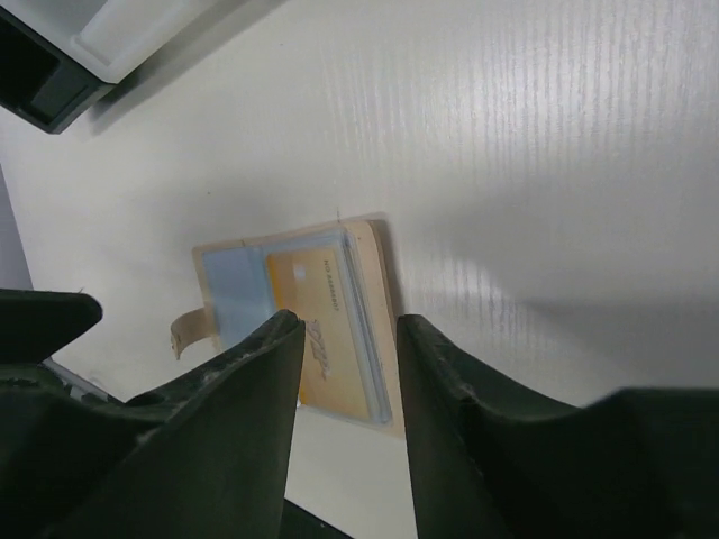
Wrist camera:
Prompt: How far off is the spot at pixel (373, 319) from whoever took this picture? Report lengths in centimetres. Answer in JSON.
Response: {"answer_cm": 20.0}

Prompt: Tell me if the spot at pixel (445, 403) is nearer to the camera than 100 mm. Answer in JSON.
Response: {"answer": true}

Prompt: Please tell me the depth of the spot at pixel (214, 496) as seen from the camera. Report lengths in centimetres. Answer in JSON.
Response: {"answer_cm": 6.4}

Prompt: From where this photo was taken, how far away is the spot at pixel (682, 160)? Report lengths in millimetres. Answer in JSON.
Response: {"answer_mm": 121}

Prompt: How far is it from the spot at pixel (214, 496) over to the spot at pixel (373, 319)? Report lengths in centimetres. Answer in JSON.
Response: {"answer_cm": 13.9}

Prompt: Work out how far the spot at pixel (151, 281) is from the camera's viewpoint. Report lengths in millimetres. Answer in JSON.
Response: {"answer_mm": 353}

